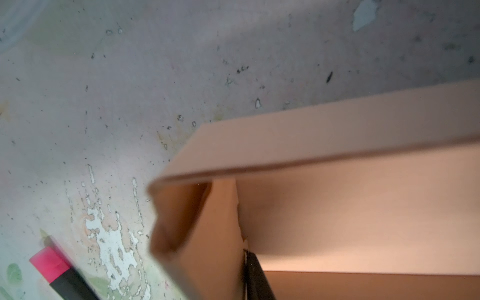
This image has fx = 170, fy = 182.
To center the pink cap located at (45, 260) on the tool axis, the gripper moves 8in to the left and 3in down.
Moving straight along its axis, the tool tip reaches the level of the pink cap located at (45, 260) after 2in.
